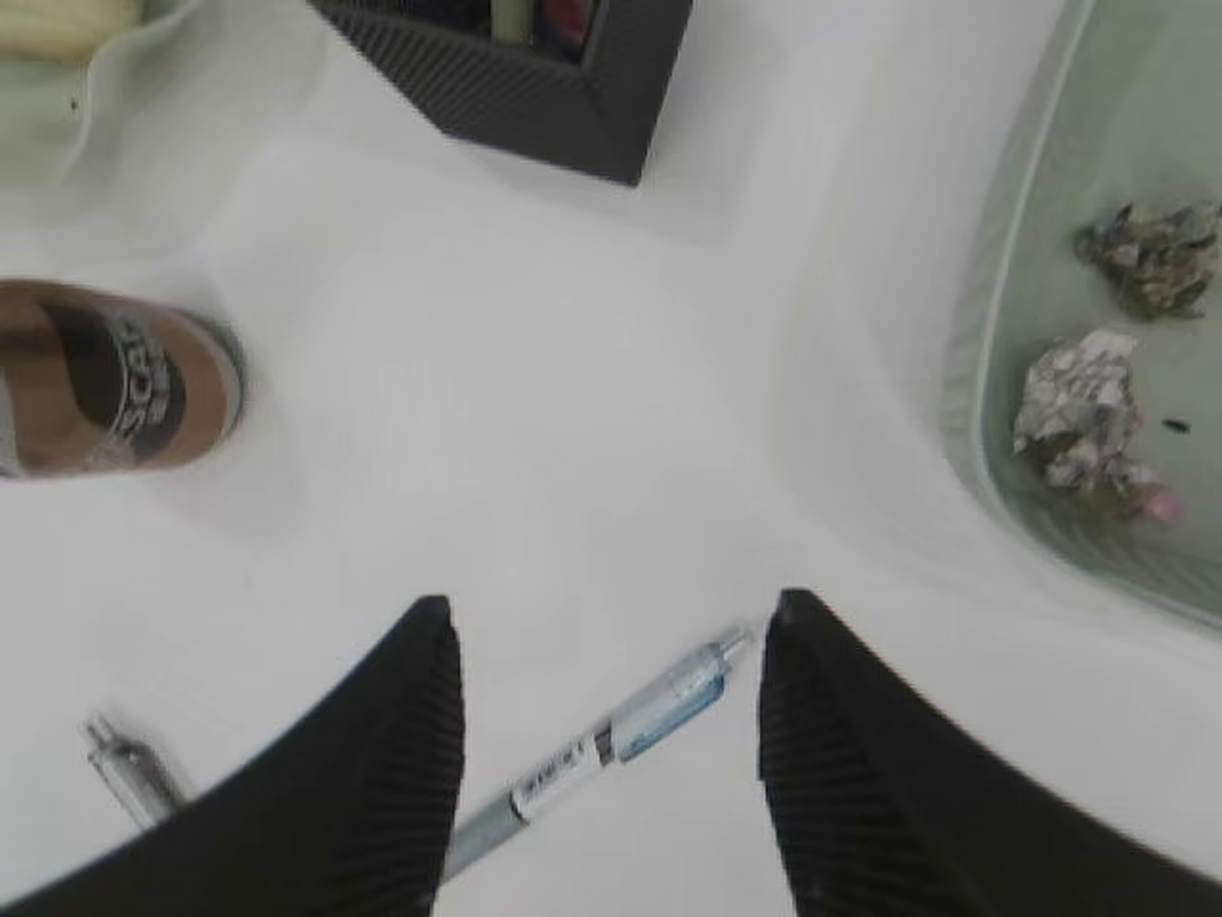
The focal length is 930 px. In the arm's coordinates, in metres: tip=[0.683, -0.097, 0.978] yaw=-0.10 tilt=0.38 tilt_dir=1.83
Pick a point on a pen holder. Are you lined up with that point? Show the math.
Pen holder: at (583, 115)
Spot straight below the gripper: (675, 455)
Gap right in the picture ≈ -0.021 m
Gap up in the picture ≈ 0.094 m
Picture right, in the arm's axes = (cos(yaw), sin(yaw)) = (cos(-0.10), sin(-0.10)) = (0.995, -0.100)
Picture up, in the arm's axes = (-sin(yaw), cos(yaw)) = (0.100, 0.995)
Move = gap right × picture right + gap up × picture up = -0.021 × (0.995, -0.100) + 0.094 × (0.100, 0.995) = (-0.011, 0.096) m
New position = tip + move = (0.683, -0.097) + (-0.011, 0.096) = (0.672, -0.001) m
Length of the move = √((-0.011)² + 0.096²) = 0.097 m
Lined up (within 0.02 m)? 0.097 ≥ 0.02, so no
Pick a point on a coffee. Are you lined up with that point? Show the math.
Coffee: at (117, 383)
Spot straight below the gripper: (675, 455)
Gap right in the picture ≈ -0.151 m
Gap up in the picture ≈ 0.026 m
Picture right, in the arm's axes = (cos(yaw), sin(yaw)) = (cos(-0.10), sin(-0.10)) = (0.995, -0.100)
Picture up, in the arm's axes = (-sin(yaw), cos(yaw)) = (0.100, 0.995)
Move = gap right × picture right + gap up × picture up = -0.151 × (0.995, -0.100) + 0.026 × (0.100, 0.995) = (-0.148, 0.041) m
New position = tip + move = (0.683, -0.097) + (-0.148, 0.041) = (0.535, -0.056) m
Length of the move = √((-0.148)² + 0.041²) = 0.154 m
Lined up (within 0.02 m)? 0.154 ≥ 0.02, so no
